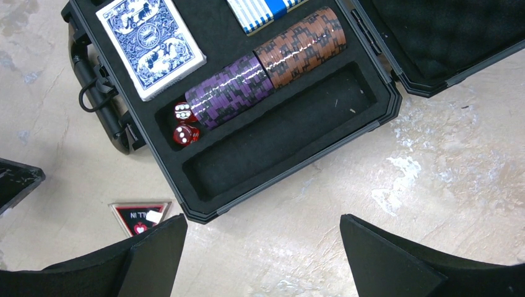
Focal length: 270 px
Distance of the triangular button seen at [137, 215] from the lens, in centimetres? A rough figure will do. 29 centimetres
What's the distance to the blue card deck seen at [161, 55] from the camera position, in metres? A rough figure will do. 0.23 metres
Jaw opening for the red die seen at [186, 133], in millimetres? 22 millimetres
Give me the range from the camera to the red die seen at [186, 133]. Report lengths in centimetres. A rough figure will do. 24 centimetres
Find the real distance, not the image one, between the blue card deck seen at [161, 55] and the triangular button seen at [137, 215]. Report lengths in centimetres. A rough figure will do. 17 centimetres
